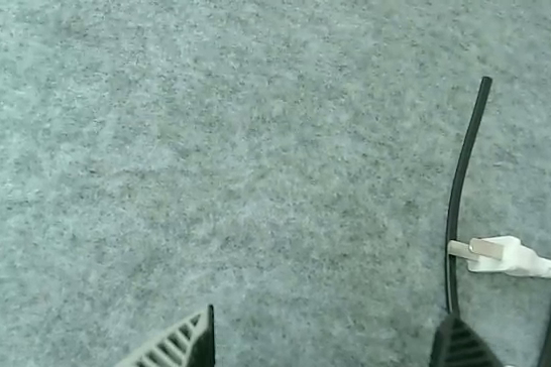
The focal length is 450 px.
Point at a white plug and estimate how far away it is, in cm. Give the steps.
Pixel: (491, 254)
Opposite edges: (507, 273), (511, 236)
Span in the image = sqrt((511 - 507)^2 + (273 - 236)^2) = 37 px
Actual span ≈ 1.6 cm
Depth = focal length * actual span / span in the image = 450 * 1.6 / 37 = 19.5 cm
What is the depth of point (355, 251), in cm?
19.9
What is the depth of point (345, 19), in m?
0.267
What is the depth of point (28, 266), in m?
0.172
